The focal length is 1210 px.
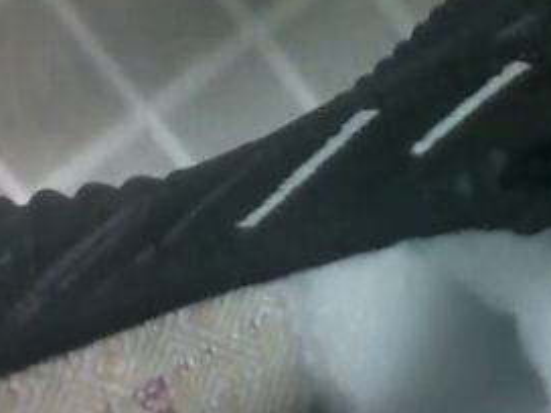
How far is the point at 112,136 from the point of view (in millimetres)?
338

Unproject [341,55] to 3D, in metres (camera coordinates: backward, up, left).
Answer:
(-0.360, 0.045, -0.019)

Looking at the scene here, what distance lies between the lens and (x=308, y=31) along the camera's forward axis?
14.07 inches

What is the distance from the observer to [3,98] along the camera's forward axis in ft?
1.085

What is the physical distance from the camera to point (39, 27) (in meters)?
0.335

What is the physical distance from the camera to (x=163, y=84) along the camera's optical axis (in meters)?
0.344

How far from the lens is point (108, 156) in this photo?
0.338 meters

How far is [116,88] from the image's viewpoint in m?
0.340

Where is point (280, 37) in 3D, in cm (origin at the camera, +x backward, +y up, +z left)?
(-35.4, 4.9, -0.1)

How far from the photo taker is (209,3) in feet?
1.145

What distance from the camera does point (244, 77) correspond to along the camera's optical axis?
351mm
